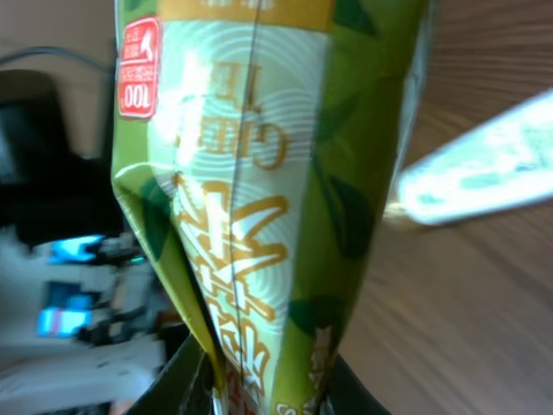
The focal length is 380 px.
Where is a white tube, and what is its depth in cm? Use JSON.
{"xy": [550, 151], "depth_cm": 22.0}
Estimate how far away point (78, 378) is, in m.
0.421
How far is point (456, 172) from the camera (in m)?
0.265
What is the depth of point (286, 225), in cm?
6.0
